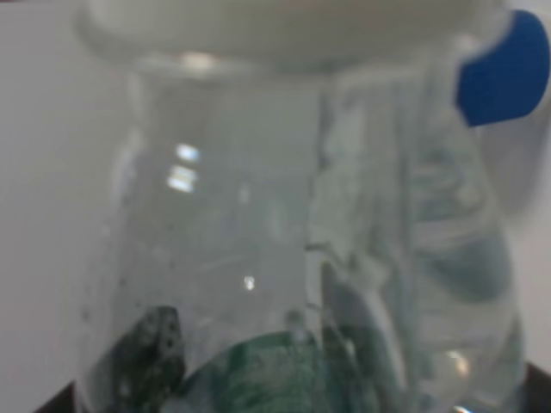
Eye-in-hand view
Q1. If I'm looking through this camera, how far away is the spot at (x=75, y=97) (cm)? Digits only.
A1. 30.2

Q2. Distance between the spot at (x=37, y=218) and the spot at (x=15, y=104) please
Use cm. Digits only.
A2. 6.7

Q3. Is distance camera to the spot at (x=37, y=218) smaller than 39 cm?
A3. yes

